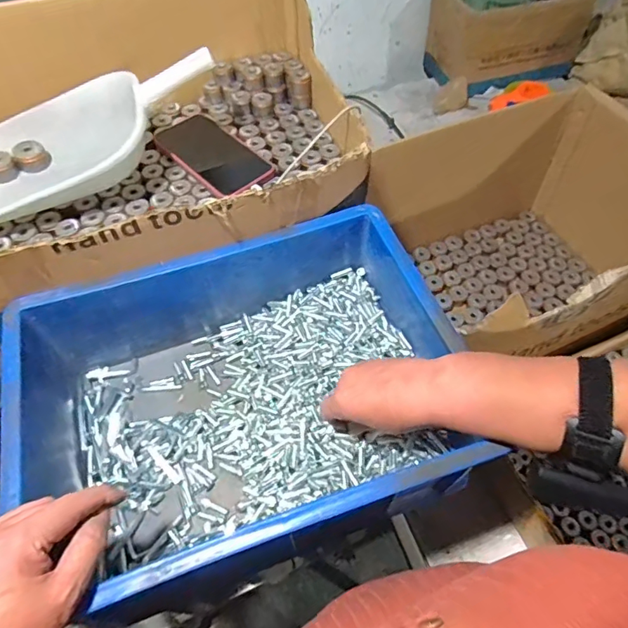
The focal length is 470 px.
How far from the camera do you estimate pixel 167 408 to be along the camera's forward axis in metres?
0.55

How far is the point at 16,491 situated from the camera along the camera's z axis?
0.37 m

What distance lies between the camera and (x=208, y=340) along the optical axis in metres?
0.59

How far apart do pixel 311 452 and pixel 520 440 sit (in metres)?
0.21

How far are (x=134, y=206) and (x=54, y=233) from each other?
9.2 cm

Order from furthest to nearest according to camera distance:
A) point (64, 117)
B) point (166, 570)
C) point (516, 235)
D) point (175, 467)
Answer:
point (516, 235) → point (64, 117) → point (175, 467) → point (166, 570)

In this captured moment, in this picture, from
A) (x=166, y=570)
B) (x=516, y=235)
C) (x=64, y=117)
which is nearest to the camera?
(x=166, y=570)

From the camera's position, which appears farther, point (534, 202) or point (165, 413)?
point (534, 202)

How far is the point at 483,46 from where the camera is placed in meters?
1.16

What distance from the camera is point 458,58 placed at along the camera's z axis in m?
1.19

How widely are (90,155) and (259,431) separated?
420 mm

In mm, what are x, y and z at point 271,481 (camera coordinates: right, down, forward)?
(-44, 172, 489)

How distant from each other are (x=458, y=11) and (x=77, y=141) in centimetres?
98.7

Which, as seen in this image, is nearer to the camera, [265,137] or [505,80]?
[265,137]

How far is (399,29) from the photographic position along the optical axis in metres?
1.29

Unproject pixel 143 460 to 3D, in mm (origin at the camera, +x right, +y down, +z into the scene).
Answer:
(-180, 155, 506)

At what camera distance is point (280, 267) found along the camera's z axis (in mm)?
546

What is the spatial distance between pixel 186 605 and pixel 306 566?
0.30m

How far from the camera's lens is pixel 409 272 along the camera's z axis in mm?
484

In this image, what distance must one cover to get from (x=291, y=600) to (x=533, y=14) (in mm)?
1552

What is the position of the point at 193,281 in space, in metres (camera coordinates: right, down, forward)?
(-0.131, -0.035, 0.514)

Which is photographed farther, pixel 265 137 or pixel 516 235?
pixel 516 235

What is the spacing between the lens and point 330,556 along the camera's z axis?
1.24 metres
